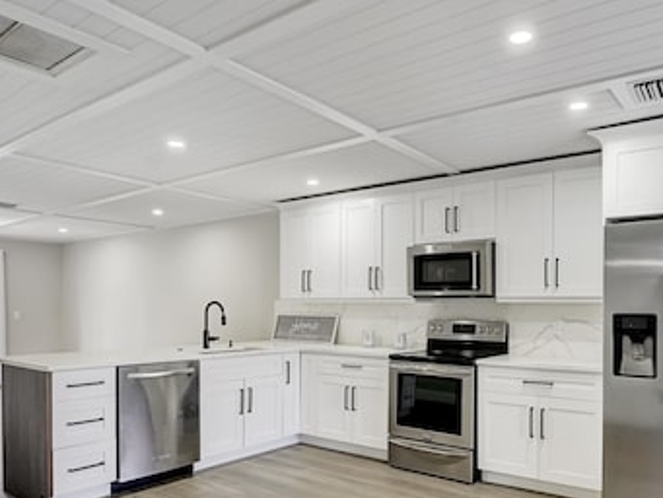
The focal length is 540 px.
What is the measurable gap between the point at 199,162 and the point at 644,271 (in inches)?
132

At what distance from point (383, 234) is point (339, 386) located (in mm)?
1436

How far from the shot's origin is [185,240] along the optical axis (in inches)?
307

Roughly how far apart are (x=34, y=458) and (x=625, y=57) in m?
4.16

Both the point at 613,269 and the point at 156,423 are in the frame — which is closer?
the point at 613,269

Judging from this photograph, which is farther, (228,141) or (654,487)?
(228,141)

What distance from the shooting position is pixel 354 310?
551cm

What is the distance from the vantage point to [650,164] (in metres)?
3.08

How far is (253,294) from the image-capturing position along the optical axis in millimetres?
6669

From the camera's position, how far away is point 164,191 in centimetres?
566

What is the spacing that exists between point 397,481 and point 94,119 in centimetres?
315

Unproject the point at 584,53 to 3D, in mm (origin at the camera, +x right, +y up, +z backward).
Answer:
(1154, 881, -2405)

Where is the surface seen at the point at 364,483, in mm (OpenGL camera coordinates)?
(254, -1749, -3866)

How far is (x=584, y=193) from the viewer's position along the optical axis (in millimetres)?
3771

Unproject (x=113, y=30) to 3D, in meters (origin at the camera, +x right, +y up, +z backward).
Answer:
(-0.87, 0.89, -2.54)

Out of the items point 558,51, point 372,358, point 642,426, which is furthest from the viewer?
point 372,358

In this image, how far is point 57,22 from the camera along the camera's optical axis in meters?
2.50

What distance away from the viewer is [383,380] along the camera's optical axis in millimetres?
4471

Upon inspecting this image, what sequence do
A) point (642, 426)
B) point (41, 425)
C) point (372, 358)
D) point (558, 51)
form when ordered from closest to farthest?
point (558, 51), point (642, 426), point (41, 425), point (372, 358)

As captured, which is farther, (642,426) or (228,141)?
(228,141)

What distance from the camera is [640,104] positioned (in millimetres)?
2862

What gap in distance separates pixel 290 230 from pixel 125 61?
3123 mm

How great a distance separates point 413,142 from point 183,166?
1.94m
